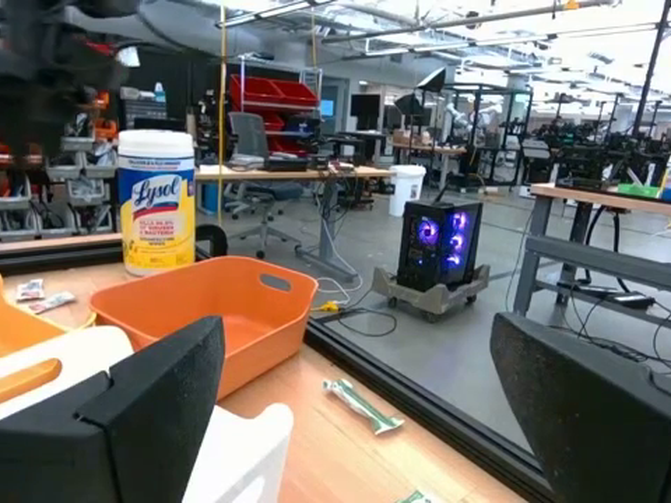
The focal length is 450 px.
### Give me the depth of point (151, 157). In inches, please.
24.3

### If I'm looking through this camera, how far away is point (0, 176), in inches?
69.5

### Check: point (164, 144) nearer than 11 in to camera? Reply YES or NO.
NO

